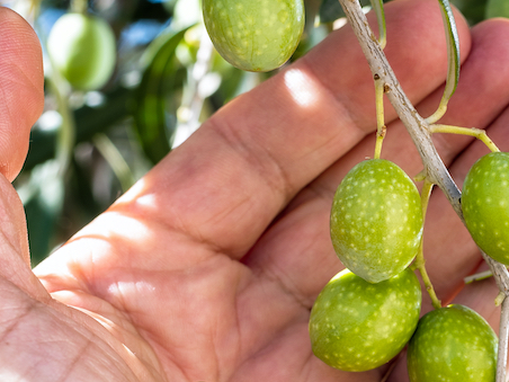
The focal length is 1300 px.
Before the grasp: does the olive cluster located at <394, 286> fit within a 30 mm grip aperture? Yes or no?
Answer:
No.
